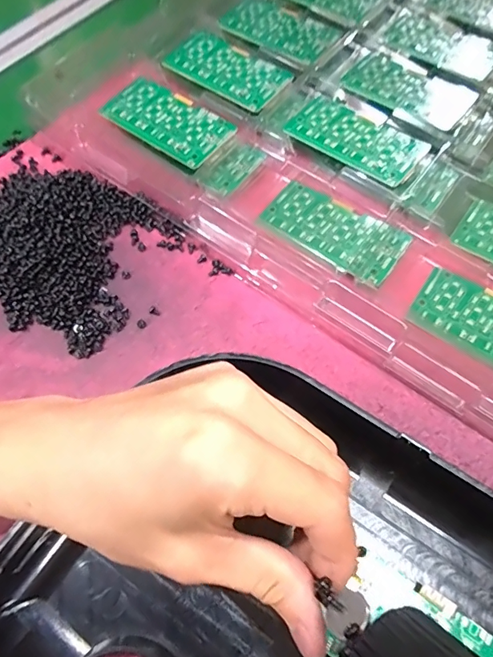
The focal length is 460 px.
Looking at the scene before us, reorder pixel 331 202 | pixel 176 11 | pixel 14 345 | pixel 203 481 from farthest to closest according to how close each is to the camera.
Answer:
pixel 176 11 → pixel 331 202 → pixel 14 345 → pixel 203 481

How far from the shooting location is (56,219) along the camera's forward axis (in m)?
0.300

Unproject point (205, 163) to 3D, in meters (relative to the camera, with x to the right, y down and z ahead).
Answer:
(-0.028, -0.113, 0.314)

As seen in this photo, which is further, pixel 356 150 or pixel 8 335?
pixel 356 150

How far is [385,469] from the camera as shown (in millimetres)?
243

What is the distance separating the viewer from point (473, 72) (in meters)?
0.367

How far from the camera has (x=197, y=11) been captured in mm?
387

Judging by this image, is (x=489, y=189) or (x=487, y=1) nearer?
(x=489, y=189)

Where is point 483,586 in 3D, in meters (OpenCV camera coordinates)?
(0.113, 0.124, 0.221)

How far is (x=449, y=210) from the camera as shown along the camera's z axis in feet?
1.032

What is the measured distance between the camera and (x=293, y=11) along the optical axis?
1.268 ft

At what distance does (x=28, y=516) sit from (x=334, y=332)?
187mm

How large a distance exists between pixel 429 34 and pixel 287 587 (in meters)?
0.425

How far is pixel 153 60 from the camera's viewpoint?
0.360 m

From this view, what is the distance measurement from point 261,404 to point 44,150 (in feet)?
0.941

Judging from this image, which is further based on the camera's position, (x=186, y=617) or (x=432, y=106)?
(x=432, y=106)

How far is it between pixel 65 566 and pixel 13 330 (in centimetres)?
13.9

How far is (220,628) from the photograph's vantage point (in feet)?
0.703

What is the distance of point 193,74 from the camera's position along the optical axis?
35.2 cm

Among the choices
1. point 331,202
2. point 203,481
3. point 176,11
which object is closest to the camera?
point 203,481

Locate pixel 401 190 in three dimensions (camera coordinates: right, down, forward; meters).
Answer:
(0.103, -0.092, 0.308)

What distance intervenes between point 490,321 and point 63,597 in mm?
275

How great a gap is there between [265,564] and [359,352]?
14.9 centimetres
